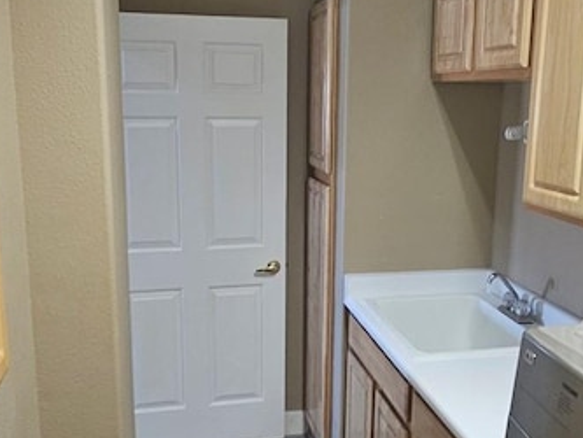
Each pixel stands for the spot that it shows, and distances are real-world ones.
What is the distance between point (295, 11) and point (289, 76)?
0.97ft

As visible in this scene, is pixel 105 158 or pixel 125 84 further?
pixel 125 84

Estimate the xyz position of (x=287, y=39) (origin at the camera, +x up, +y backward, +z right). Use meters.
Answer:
(0.83, -3.05, -0.01)

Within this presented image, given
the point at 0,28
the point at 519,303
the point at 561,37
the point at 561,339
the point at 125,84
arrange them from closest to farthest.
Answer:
the point at 561,339, the point at 0,28, the point at 561,37, the point at 519,303, the point at 125,84

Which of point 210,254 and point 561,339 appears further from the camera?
point 210,254

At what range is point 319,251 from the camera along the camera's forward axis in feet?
9.65

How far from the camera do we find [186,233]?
10.0 ft

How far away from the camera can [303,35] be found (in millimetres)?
3091

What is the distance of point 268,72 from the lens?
3.00 metres

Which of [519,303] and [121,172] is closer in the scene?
[121,172]

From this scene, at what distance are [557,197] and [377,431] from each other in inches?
42.9

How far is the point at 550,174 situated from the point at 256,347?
74.9 inches

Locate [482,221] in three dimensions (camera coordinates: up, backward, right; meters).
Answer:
(-0.01, -2.69, 0.80)

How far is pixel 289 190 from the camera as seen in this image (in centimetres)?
320

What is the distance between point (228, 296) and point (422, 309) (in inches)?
38.9

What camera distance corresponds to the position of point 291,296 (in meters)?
3.29

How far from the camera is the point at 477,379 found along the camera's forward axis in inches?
71.8

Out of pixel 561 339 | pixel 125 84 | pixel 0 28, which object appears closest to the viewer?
pixel 561 339

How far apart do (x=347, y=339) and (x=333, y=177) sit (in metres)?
0.66

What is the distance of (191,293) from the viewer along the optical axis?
10.2 ft

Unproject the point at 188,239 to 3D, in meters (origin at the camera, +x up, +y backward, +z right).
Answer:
(-0.10, -3.05, -0.48)

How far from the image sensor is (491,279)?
2.59 meters

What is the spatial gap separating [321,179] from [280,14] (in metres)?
0.80
